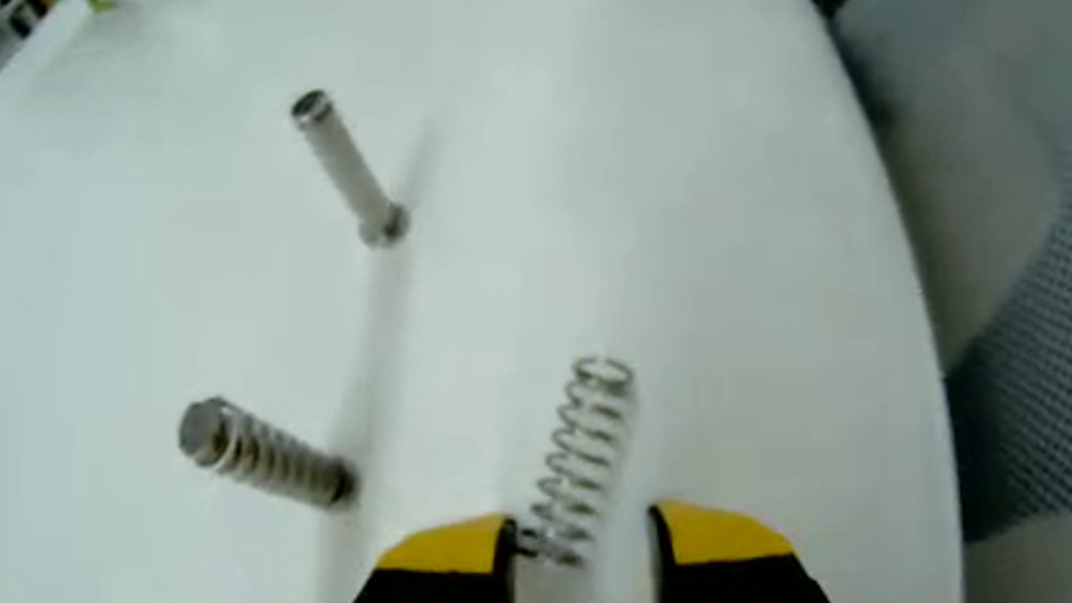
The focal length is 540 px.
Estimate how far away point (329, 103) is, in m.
0.13
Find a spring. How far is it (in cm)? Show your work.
Pixel: (579, 456)
Endpoints: (548, 449), (620, 475)
Size in the image = √((620 − 548)² + (475 − 449)²) = 77 px
Real size ≈ 1.9 cm
Distance = focal length × real size / size in the image = 540 × 1.9 / 77 = 13.3 cm
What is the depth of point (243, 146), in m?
0.21
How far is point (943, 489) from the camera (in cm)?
11.2
